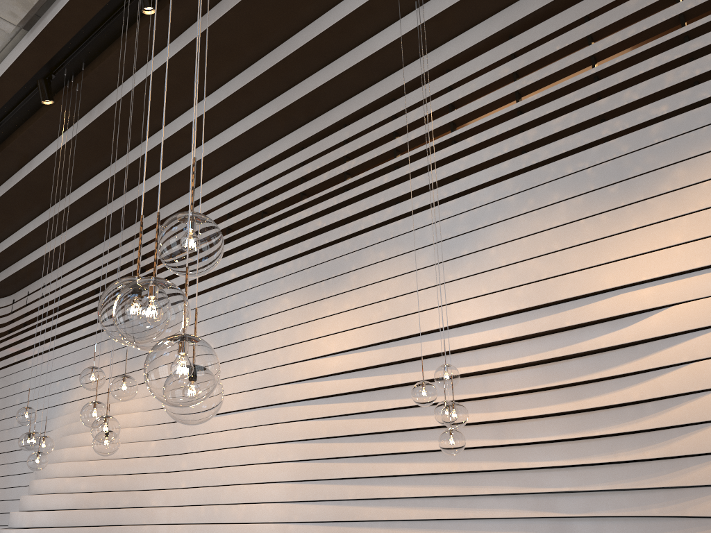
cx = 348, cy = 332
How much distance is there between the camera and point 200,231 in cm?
150

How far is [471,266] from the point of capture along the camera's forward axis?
185 inches

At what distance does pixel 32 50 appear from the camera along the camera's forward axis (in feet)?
19.6

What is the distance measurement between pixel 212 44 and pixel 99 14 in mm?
1102

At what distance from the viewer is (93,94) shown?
664 cm

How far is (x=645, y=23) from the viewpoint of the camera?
425 cm

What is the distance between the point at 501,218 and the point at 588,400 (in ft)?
4.85

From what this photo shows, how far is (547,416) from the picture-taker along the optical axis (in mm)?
4557

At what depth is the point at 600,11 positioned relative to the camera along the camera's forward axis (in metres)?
4.55

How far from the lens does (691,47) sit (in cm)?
396

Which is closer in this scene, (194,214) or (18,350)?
(194,214)

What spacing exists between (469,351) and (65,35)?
4.81 meters

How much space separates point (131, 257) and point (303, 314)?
369 cm

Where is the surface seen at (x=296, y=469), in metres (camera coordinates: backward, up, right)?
(-5.59, -1.25, -0.47)

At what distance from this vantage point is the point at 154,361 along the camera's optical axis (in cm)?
133

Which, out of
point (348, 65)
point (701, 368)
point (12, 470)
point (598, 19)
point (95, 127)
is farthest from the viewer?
point (12, 470)

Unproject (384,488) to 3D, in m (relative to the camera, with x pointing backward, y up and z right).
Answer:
(-5.19, -1.32, 0.30)

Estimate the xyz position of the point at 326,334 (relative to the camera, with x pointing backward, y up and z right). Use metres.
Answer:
(-5.55, -0.02, -0.20)

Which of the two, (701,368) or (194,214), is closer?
(194,214)

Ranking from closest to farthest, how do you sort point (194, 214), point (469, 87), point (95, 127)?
point (194, 214)
point (469, 87)
point (95, 127)

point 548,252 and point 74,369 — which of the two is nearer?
point 548,252

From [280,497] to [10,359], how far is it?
21.9ft

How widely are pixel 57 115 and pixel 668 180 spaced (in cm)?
635
